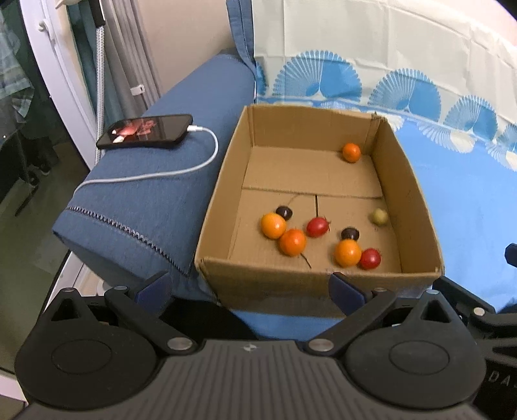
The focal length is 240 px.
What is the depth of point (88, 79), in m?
0.613
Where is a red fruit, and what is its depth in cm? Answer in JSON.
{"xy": [370, 257], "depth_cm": 30.3}
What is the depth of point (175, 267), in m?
0.281
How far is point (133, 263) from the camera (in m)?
0.234
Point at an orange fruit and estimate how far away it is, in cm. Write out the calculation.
Location: (293, 241)
Edge pixels: (283, 252), (303, 232)
Size in the image = √((303 − 283)² + (252 − 232)²) = 28 px
Physical size ≈ 3.9 cm
Depth = focal length × physical size ÷ size in the image = 240 × 3.9 ÷ 28 = 33.4 cm
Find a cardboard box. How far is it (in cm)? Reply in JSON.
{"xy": [284, 156], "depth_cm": 48.4}
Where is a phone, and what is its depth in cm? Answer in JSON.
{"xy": [165, 131], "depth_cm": 32.3}
